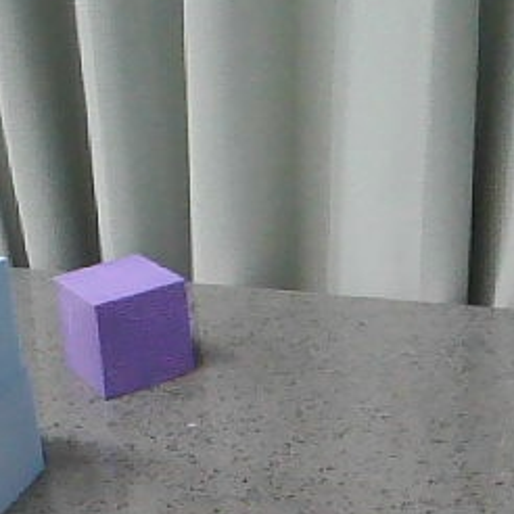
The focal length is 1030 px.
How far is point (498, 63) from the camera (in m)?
0.63
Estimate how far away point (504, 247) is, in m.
0.66
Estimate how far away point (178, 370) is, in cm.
61.2
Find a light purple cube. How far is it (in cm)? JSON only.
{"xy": [124, 310], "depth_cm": 58.0}
